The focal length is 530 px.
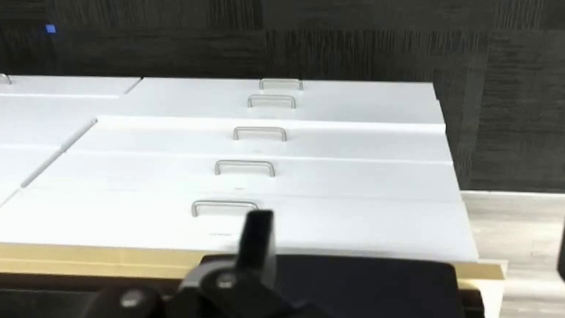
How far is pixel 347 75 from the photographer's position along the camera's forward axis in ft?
5.169

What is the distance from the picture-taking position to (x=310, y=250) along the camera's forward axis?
78.3 cm

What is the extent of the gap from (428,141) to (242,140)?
1.310ft

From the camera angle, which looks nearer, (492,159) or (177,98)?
(177,98)

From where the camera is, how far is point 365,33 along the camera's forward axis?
1.507 m

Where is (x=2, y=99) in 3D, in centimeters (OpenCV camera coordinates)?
(-71.7, -15.3, 143.3)

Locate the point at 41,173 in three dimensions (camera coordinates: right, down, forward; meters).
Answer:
(-0.458, 0.029, 1.054)

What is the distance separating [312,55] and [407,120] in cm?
45.0

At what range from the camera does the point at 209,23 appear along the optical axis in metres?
1.560

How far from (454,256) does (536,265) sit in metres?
1.238

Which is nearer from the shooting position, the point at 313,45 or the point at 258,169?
the point at 258,169

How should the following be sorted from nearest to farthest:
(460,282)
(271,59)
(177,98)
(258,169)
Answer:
(460,282)
(258,169)
(177,98)
(271,59)

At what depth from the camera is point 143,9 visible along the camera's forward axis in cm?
157.2

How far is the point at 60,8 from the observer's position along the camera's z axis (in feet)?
5.279

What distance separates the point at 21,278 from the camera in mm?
810

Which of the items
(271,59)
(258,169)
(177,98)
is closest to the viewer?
(258,169)

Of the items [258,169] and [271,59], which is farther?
[271,59]

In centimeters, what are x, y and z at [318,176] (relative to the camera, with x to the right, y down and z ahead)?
(6.8, 3.4, 99.2)

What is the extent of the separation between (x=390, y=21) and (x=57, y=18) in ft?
3.171

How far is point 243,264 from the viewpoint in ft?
0.414

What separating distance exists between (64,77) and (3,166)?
22.00 inches

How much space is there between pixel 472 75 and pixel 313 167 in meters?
0.745

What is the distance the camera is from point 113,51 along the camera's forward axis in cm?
164.9
